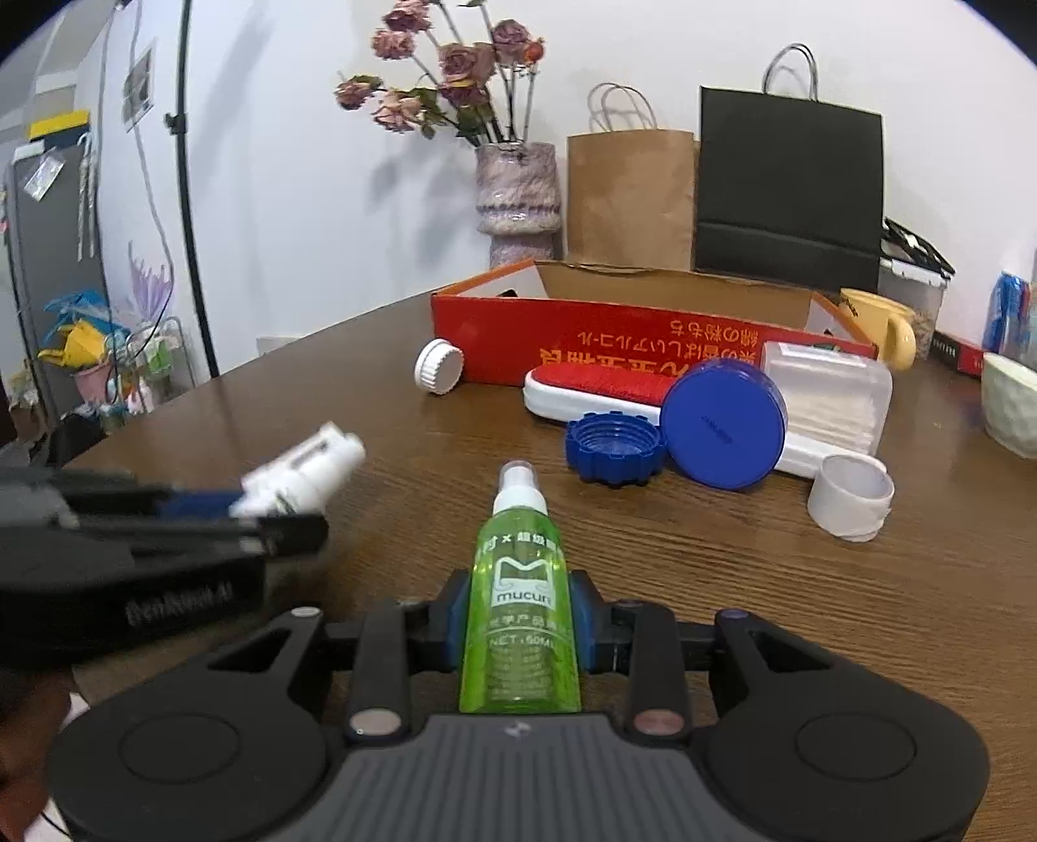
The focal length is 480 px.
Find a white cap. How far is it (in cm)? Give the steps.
Location: (439, 366)
Edges: (428, 392), (449, 343)
Apparent size = sqrt((449 - 428)^2 + (392 - 343)^2) = 53 px
Actual size ≈ 3.9 cm
Distance = focal length * actual size / apparent size = 480 * 3.9 / 53 = 35.3 cm
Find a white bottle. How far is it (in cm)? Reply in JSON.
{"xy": [305, 473], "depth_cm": 19.1}
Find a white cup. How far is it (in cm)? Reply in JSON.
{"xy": [850, 496], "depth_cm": 18.6}
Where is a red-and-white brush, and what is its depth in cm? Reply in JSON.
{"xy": [597, 389], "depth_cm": 28.3}
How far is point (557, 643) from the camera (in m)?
0.11
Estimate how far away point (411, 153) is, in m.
0.78
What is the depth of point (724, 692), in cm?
7.5
